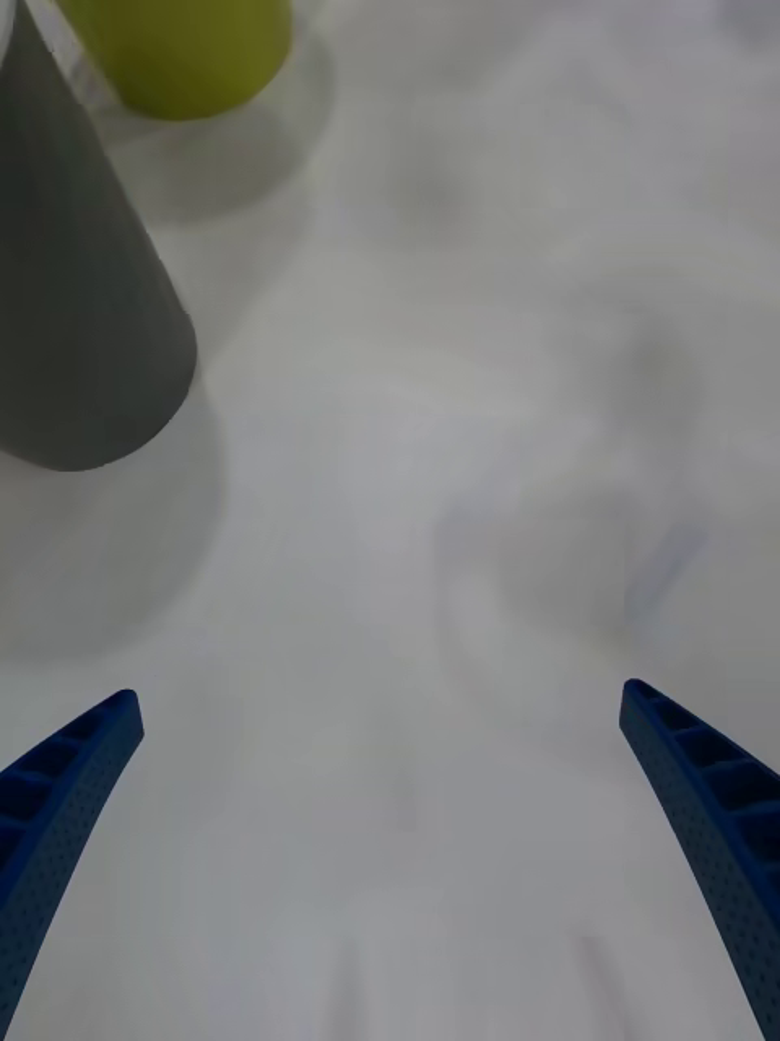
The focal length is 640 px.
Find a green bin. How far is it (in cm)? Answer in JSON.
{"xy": [177, 49], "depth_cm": 43.4}
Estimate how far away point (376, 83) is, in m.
0.48
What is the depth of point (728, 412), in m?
0.38
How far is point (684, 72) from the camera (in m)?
0.46
